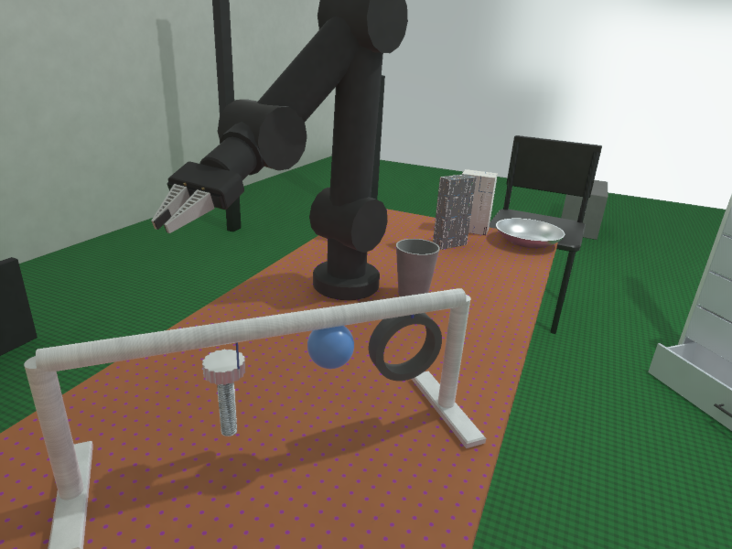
(1) Estimate the distance between the camera and the bowl seen at (530, 232).
Solution: 145.8 centimeters, roughly.
(2) between pixel (328, 45) and pixel (436, 252) which is further from camera
Solution: The more distant is pixel (436, 252).
(3) please estimate depth for pixel (208, 373)
Solution: I'd say 58.5 centimeters.
(4) Which sits further from the lens, pixel (172, 288) or the ball seen at (330, 347)?
Solution: Pixel (172, 288), it's more distant.
